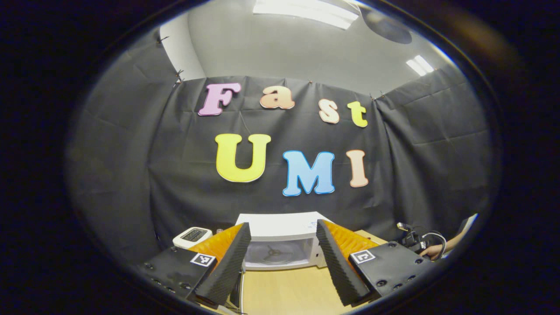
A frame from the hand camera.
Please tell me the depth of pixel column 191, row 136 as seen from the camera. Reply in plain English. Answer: In this image, the depth of pixel column 191, row 136 is roughly 789 millimeters.
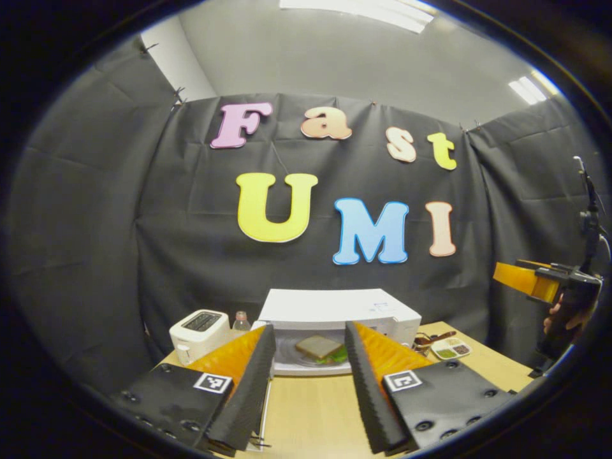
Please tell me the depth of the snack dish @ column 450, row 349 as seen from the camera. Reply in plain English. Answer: In this image, the depth of the snack dish @ column 450, row 349 is roughly 523 millimeters.
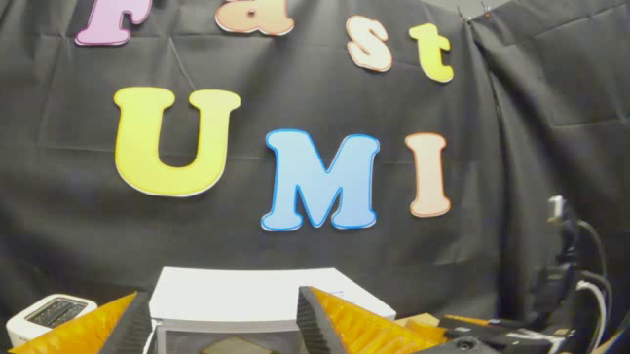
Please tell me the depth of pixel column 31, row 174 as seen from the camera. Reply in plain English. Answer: In this image, the depth of pixel column 31, row 174 is roughly 566 millimeters.
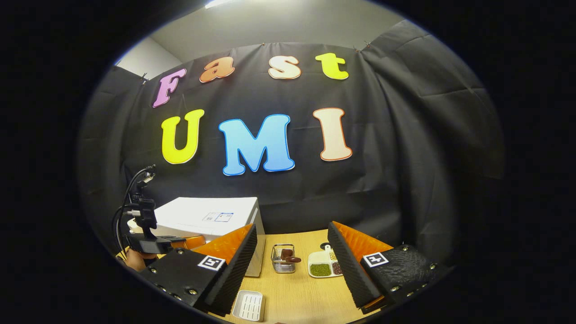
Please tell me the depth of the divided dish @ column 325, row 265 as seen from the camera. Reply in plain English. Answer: In this image, the depth of the divided dish @ column 325, row 265 is roughly 335 millimeters.
